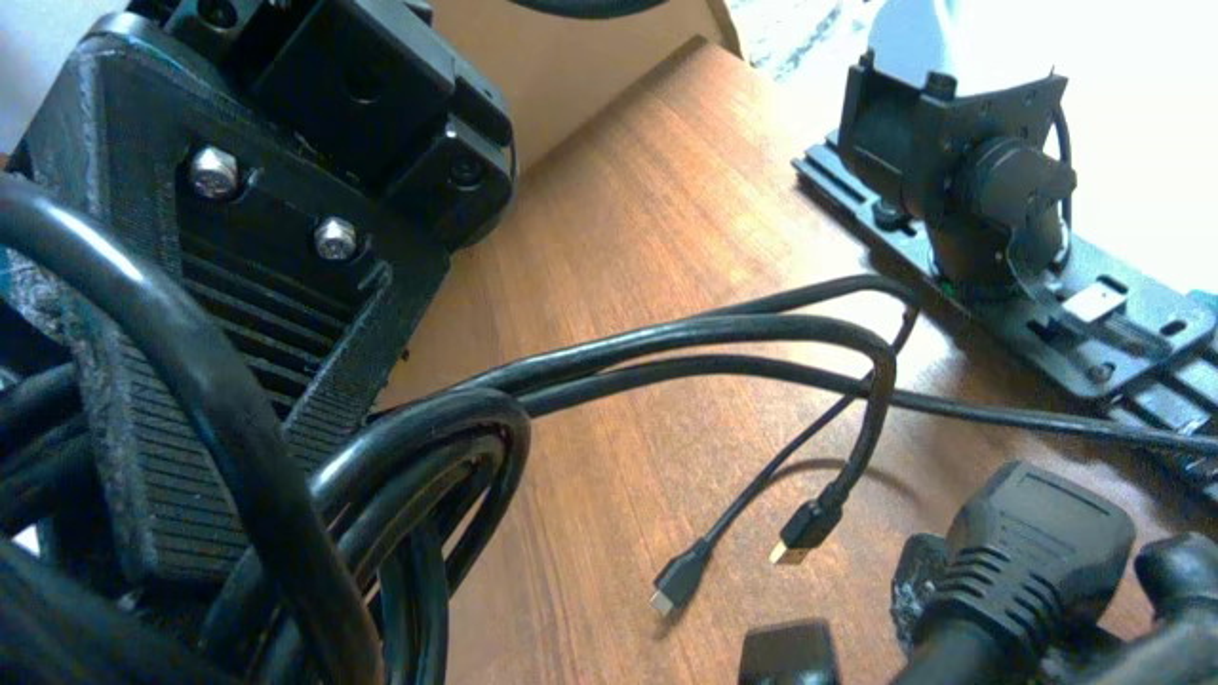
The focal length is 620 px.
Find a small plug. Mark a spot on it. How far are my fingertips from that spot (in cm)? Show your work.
Where the fingertips would meet: pixel (604, 562), depth ≈ 9.5 cm
Small plug: pixel (678, 579), depth ≈ 38.5 cm
Forward = object depth - fingertip depth = 38.5 - 9.5 = 29.0 cm
Right of the fingertips ≈ 4.4 cm
Down from the fingertips ≈ 11.3 cm
Straight-line distance = sqrt(forward^2 + right^2 + down^2) = sqrt(29.0^2 + 4.4^2 + 11.3^2) = 31.4 cm
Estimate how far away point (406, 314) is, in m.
0.117
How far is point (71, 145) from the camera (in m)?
0.085
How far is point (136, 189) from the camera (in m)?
0.085
